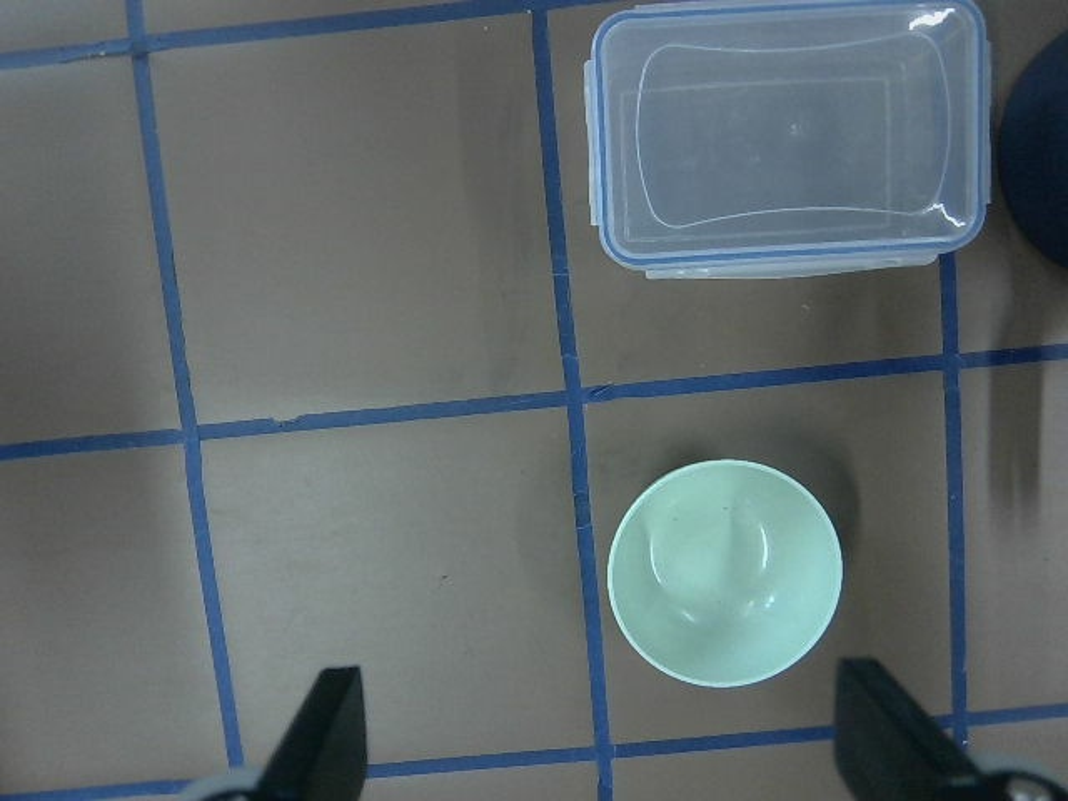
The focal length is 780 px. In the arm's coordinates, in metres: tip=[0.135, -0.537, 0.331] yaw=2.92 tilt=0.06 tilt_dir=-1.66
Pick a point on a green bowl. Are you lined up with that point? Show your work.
Green bowl: at (725, 559)
Going straight down, the gripper lands at: (562, 465)
Offset right in the picture ≈ 0.102 m
Offset up in the picture ≈ -0.063 m
Picture right, in the arm's axes = (cos(yaw), sin(yaw)) = (cos(2.92), sin(2.92)) = (-0.976, 0.220)
Picture up, in the arm's axes = (-sin(yaw), cos(yaw)) = (-0.220, -0.976)
Move = offset right * picture right + offset up * picture up = 0.102 * (-0.976, 0.220) + (-0.063) * (-0.220, -0.976) = (-0.086, 0.084) m
Target = tip + move = (0.135, -0.537) + (-0.086, 0.084) = (0.049, -0.453) m
Length of the move = sqrt((-0.086)^2 + 0.084^2) = 0.120 m
Lined up (within 0.02 m)? 0.120 >= 0.02, so no
